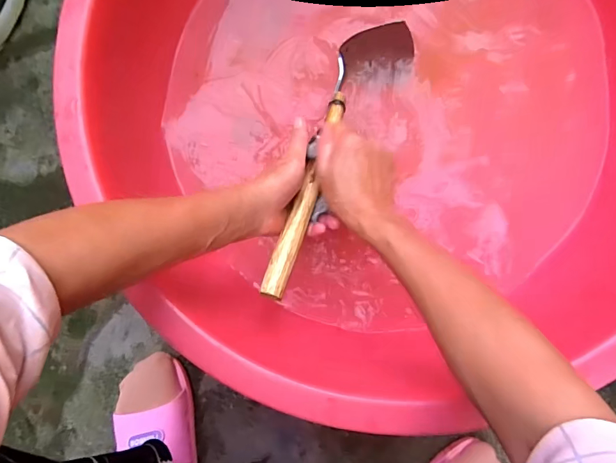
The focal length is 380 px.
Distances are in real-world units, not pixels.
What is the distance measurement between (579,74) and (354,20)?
29.6cm

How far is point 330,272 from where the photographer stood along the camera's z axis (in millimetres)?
500

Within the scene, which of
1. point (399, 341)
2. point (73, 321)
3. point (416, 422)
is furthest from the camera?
point (73, 321)

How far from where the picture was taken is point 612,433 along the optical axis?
7.90 inches

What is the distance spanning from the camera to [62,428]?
20.50 inches

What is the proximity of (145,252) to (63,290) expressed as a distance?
2.45 inches

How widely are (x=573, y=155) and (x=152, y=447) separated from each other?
599mm

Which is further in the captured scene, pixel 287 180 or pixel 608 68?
pixel 608 68

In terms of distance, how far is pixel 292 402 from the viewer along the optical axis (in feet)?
1.153

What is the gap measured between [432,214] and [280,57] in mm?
286

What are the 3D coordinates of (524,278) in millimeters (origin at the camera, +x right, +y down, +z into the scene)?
(270, 59, 480)

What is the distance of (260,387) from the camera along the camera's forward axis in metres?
0.353

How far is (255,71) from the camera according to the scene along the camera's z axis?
1.676 ft

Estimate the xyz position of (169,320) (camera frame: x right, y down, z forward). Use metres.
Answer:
(-0.130, 0.083, 0.361)

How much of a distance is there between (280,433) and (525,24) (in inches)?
24.21

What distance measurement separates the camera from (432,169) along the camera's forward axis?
489 millimetres

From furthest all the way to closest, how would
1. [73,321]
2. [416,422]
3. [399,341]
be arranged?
[73,321]
[399,341]
[416,422]

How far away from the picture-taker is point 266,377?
35.6cm

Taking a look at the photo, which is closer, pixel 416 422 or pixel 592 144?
pixel 416 422

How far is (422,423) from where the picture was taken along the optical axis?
33.6 cm

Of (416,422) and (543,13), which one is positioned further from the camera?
(543,13)

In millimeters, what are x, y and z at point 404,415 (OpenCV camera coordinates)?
(87, 164, 344)

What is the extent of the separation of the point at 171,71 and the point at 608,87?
556mm
